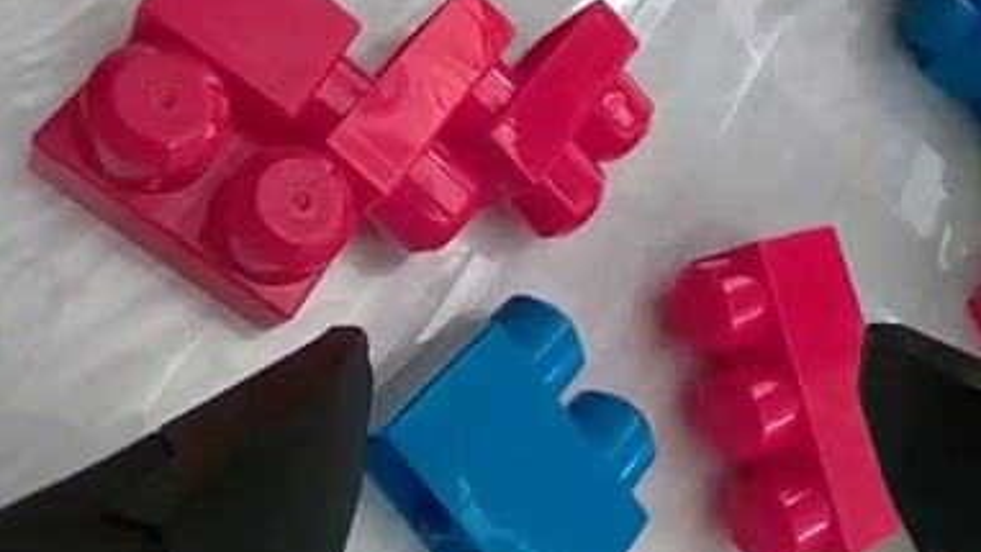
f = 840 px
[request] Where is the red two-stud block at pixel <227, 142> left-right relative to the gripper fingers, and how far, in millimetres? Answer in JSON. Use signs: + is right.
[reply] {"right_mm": -76}
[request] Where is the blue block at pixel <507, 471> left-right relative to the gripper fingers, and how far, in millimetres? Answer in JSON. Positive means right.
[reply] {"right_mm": -15}
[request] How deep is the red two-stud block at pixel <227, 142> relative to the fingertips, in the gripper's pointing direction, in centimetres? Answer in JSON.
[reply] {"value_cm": 8.1}
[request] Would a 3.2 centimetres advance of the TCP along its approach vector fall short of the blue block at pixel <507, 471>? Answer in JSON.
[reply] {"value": true}
